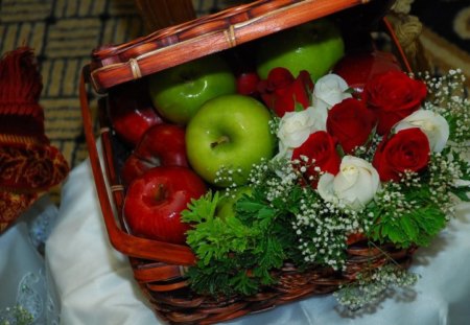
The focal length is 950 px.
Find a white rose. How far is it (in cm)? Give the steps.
Pixel: (350, 183)
Endpoints: (319, 192), (378, 176)
Size in the image = √((378 − 319)² + (192 − 176)²) = 61 px
True size ≈ 5.1 cm
Depth = focal length × true size ÷ size in the image = 950 × 5.1 ÷ 61 = 79.4 cm
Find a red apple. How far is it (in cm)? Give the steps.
Pixel: (162, 203)
Endpoints: (136, 235), (188, 168)
Size in the image = √((188 − 136)² + (235 − 168)²) = 85 px
True size ≈ 7.6 cm
Depth = focal length × true size ÷ size in the image = 950 × 7.6 ÷ 85 = 84.9 cm
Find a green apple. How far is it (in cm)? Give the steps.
Pixel: (229, 139)
Endpoints: (201, 176), (257, 100)
Size in the image = √((257 − 201)² + (176 − 100)²) = 94 px
True size ≈ 8.6 cm
Depth = focal length × true size ÷ size in the image = 950 × 8.6 ÷ 94 = 86.9 cm
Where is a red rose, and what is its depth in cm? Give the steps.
Pixel: (393, 97)
Endpoints: (373, 111), (419, 80)
Size in the image = √((419 − 373)² + (111 − 80)²) = 55 px
True size ≈ 4.7 cm
Depth = focal length × true size ÷ size in the image = 950 × 4.7 ÷ 55 = 81.2 cm
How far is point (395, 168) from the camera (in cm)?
78.1
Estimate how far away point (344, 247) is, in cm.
78.3
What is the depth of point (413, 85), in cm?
81.1
